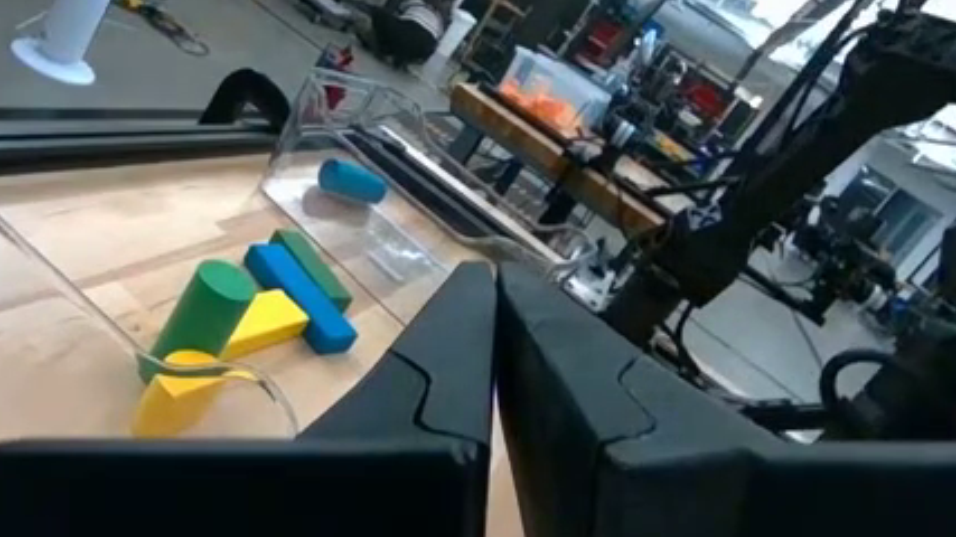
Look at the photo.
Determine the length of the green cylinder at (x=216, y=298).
1.7 in

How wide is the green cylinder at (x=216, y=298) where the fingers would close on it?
1.1 in

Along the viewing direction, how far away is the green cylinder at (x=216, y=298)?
12.7 in

